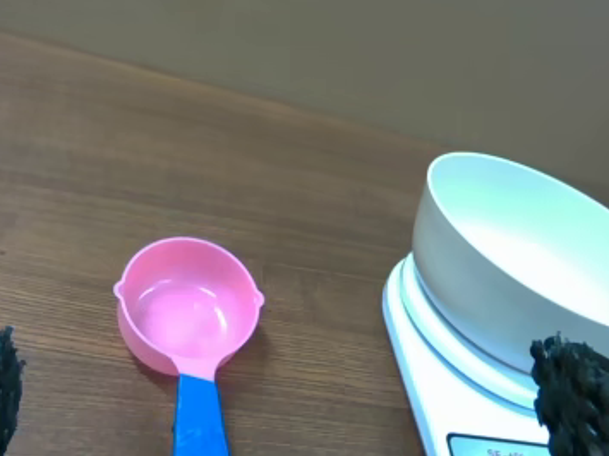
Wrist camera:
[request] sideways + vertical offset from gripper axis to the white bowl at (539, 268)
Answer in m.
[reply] The alignment correction needed for the white bowl at (539, 268) in gripper coordinates is 0.180 m to the right and 0.170 m down.
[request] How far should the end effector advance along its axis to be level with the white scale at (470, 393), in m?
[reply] About 0.151 m, forward only.
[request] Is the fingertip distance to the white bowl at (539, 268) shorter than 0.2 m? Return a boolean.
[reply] false
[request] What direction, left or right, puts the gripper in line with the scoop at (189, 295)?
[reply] Left.
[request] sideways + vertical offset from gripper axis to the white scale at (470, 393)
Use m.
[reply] It's 0.100 m to the right and 0.175 m down.
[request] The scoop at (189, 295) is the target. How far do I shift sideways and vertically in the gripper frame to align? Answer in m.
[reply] The alignment correction needed for the scoop at (189, 295) in the gripper's frame is 0.059 m to the left and 0.136 m down.
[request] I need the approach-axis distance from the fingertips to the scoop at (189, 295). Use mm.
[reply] 188 mm more.
